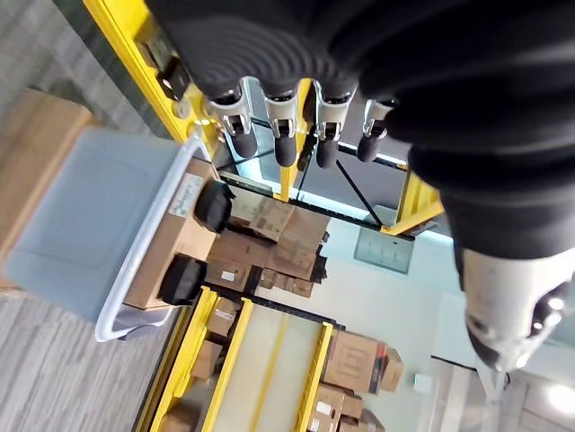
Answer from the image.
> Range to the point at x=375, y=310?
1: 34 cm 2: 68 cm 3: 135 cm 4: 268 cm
4
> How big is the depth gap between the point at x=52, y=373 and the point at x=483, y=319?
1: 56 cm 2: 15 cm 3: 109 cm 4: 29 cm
3
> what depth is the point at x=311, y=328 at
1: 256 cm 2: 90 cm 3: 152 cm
1
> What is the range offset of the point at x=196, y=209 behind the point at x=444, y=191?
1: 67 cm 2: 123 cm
1
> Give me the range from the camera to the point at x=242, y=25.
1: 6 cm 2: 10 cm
1
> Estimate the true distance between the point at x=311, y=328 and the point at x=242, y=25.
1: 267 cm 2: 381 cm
1
